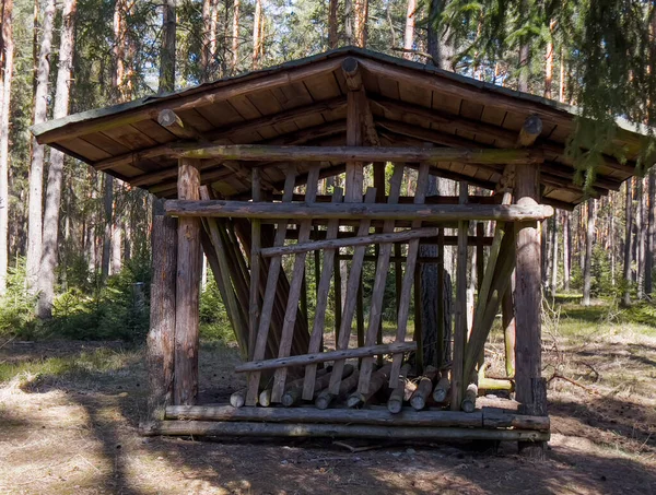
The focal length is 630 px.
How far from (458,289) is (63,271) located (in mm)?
17170

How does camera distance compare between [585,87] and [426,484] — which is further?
[426,484]

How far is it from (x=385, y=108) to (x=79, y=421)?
16.1 feet

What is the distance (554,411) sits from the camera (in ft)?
27.0

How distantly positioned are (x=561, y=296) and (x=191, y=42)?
22.6 metres

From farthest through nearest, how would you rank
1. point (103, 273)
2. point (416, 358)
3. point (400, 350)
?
point (103, 273) → point (416, 358) → point (400, 350)

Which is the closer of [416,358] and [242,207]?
[242,207]

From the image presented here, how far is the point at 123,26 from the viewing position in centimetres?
1945

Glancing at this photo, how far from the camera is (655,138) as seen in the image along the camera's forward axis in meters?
4.27

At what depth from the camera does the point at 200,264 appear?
705 centimetres

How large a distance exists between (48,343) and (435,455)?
10641mm

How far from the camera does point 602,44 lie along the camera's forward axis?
175 inches

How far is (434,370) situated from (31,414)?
5.02 metres

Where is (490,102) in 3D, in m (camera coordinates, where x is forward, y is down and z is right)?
(6.02, -1.39, 1.55)

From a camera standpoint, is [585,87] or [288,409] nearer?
[585,87]

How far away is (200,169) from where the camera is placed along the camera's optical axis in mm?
7277

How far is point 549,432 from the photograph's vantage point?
19.9 ft

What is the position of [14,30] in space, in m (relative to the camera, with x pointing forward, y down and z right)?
(28.33, -9.77, -14.07)

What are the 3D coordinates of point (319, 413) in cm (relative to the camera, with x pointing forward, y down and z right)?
(634, 167, -8)

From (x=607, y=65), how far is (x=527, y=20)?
2.36 metres

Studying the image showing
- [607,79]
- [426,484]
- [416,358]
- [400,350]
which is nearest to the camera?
[607,79]

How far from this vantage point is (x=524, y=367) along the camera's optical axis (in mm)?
6320

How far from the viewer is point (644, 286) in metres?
25.0
